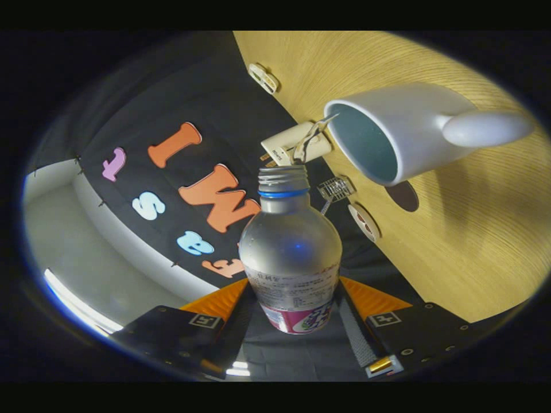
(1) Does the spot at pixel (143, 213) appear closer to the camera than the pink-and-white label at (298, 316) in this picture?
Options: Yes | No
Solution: No
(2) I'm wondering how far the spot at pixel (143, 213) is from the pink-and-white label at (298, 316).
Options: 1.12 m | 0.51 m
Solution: 1.12 m
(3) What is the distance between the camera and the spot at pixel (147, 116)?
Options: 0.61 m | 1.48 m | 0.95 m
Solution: 0.61 m
